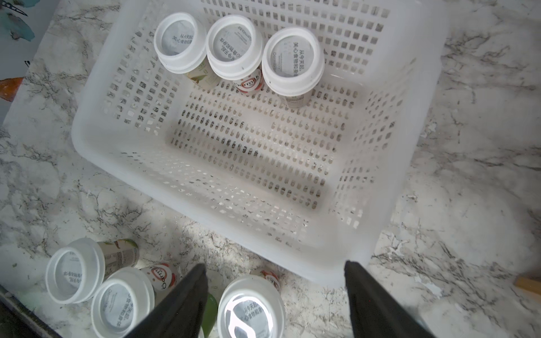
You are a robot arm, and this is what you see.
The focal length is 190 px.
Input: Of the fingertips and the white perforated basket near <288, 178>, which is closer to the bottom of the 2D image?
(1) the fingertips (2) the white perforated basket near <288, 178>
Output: 1
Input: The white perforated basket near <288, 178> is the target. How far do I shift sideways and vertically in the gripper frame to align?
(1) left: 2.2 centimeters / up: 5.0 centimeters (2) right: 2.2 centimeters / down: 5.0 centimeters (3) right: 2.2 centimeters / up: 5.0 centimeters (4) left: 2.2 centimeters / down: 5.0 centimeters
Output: 2
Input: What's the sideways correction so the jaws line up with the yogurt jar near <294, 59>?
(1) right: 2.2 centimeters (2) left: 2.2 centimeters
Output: 1
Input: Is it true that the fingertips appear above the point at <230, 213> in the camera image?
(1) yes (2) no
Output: 2
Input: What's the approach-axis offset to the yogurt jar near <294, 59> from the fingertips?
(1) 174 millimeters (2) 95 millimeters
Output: 1
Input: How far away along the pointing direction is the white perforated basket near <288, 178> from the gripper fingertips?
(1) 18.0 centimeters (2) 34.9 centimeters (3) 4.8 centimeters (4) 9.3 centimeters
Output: 1
